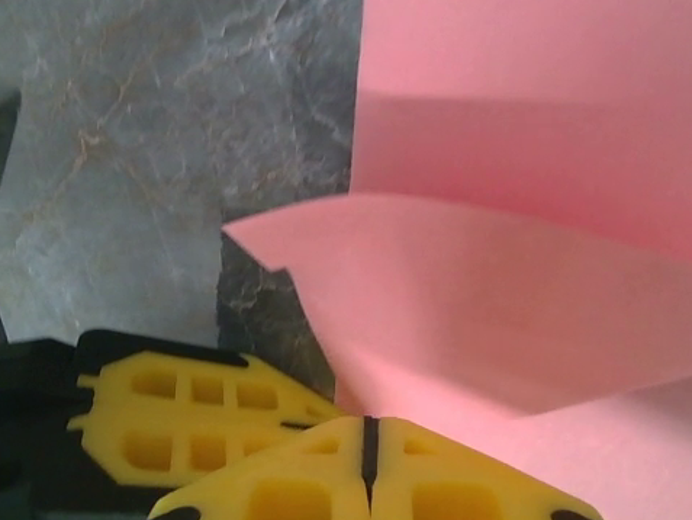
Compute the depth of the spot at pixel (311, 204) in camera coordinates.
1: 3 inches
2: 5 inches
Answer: 2
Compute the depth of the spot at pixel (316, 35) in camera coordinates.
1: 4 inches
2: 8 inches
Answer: 1
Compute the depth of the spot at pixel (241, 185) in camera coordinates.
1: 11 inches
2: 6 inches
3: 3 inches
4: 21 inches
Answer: 2
